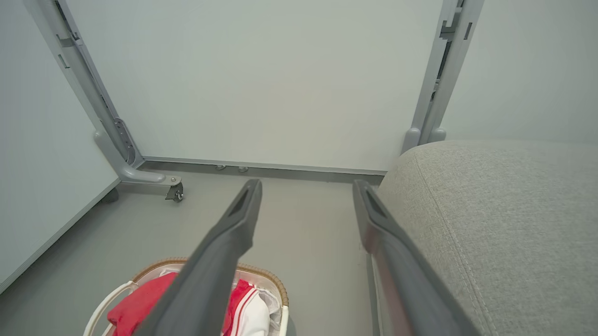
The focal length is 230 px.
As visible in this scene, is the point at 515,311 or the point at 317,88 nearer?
the point at 515,311

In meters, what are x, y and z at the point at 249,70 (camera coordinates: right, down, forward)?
(-0.132, -0.264, 0.623)

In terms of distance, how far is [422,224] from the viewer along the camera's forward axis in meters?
0.293

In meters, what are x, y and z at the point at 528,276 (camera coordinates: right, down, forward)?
(0.205, 0.097, 0.193)

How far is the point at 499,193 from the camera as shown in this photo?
0.884 feet

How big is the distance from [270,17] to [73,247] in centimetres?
84.7

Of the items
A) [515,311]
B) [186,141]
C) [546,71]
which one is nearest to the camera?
[515,311]

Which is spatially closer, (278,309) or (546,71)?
(278,309)

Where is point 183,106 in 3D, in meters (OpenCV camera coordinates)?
(-0.358, -0.191, 0.718)

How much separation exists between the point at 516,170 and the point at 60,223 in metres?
0.980

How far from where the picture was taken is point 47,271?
0.586 m

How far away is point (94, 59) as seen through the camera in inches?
26.12

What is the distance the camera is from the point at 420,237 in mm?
285

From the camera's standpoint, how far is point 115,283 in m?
0.559

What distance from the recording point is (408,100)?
610 millimetres

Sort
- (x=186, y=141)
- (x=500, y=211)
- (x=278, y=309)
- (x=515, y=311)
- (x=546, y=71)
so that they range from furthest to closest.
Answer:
(x=186, y=141)
(x=546, y=71)
(x=278, y=309)
(x=500, y=211)
(x=515, y=311)

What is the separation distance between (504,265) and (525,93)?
0.584m

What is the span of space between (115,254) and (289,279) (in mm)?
494

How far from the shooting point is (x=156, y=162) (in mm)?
940

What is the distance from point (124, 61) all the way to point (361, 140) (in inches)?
29.16

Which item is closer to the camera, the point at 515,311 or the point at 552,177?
the point at 515,311

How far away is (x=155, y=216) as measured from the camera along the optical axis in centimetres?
73.0

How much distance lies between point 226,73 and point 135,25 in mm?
265
